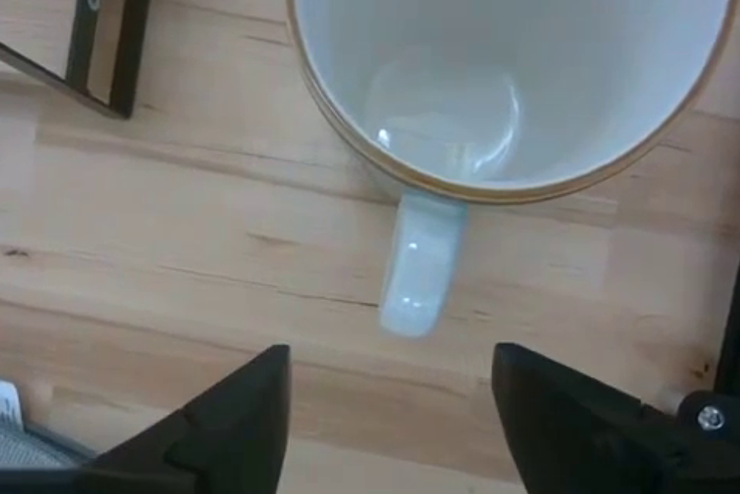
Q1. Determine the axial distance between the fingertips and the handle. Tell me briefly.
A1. Still 23 mm.

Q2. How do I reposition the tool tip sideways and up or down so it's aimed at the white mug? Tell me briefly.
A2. Go 63 mm to the right and 55 mm up.

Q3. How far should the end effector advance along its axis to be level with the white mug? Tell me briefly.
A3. Roughly 137 mm.

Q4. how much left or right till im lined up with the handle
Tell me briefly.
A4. Best guess: 7 mm to the right.

